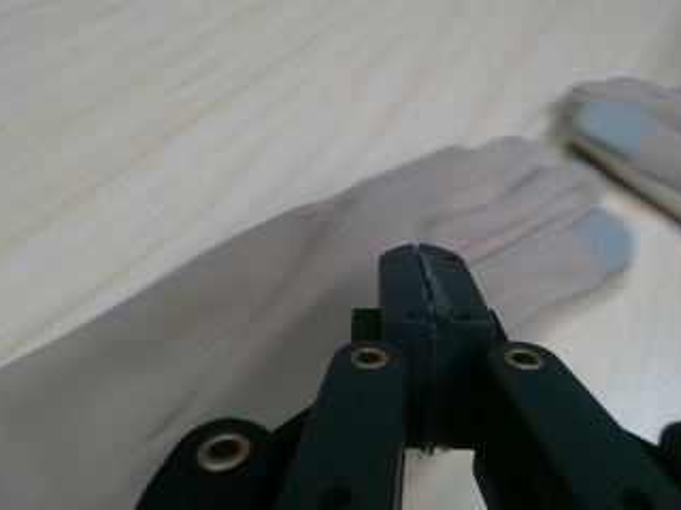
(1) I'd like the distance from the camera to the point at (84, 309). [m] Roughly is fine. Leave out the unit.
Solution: 0.15
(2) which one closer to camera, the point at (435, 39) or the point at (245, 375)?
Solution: point at (245, 375)
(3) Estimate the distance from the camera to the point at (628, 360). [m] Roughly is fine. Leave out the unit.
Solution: 0.14
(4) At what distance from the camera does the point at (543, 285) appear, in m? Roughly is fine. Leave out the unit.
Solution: 0.15
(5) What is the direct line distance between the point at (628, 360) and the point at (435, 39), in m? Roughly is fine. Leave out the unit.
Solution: 0.17
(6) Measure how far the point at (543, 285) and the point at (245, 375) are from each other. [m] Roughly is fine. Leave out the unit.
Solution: 0.10
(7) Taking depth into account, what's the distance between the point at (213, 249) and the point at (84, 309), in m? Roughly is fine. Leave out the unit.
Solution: 0.04
